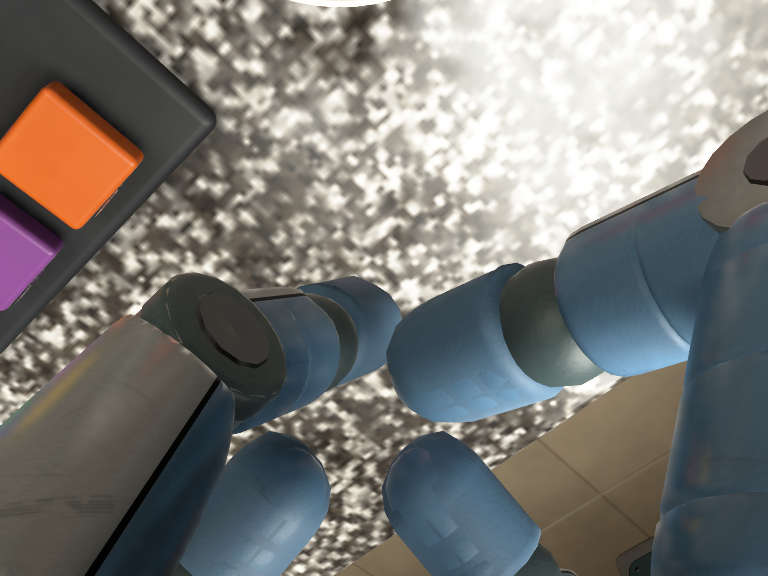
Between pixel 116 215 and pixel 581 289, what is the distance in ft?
0.868

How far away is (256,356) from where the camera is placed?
9.4cm

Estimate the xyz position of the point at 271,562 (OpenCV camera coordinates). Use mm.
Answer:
(-20, 49, 125)

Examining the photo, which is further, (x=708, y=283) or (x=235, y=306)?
(x=235, y=306)

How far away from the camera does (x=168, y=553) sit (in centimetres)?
6.6

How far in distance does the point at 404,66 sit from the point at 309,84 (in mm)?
41

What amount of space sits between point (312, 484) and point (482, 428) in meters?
0.280

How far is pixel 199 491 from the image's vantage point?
7.4 centimetres

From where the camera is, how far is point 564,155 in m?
0.314

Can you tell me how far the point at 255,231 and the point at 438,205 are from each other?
0.284 ft

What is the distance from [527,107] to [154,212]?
174 millimetres

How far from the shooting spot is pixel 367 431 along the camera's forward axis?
39.3cm

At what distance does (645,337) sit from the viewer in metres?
0.086

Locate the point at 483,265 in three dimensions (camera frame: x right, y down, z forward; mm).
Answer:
(49, -11, 341)

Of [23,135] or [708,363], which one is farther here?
[23,135]

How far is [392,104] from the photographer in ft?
0.984

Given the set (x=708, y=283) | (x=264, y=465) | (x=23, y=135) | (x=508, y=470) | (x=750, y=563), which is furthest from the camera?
(x=508, y=470)

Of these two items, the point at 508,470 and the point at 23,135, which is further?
the point at 508,470

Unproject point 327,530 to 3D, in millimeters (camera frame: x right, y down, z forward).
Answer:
(-35, 150, 433)

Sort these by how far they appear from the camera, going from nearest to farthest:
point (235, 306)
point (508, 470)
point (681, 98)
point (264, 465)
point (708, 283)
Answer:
1. point (708, 283)
2. point (235, 306)
3. point (264, 465)
4. point (681, 98)
5. point (508, 470)

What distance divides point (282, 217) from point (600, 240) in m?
0.248

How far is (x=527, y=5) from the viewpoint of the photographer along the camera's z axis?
0.281 meters

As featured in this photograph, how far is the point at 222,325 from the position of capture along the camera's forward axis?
0.304 ft
